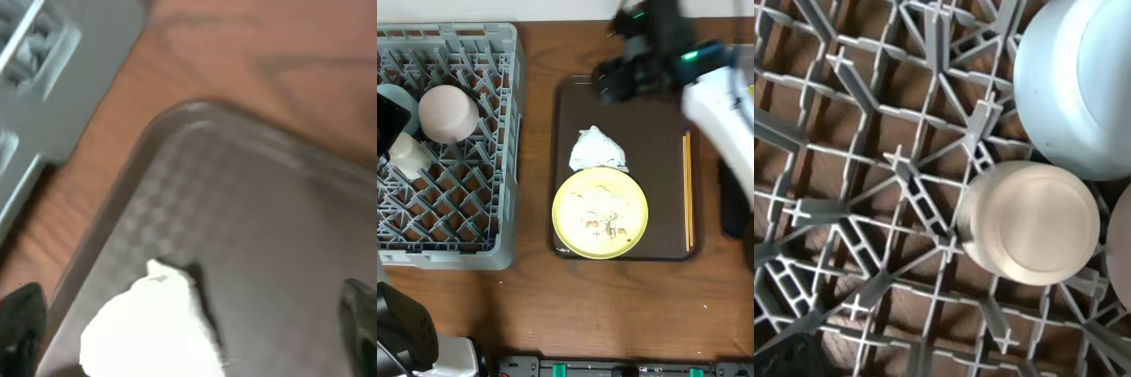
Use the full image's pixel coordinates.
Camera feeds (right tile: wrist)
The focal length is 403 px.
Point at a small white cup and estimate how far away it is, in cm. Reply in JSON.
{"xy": [1029, 223], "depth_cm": 18.7}
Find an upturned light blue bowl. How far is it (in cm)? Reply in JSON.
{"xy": [1116, 73], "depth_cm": 20.1}
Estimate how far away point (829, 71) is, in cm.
26.8
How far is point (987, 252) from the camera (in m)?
0.187
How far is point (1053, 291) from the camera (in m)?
0.285
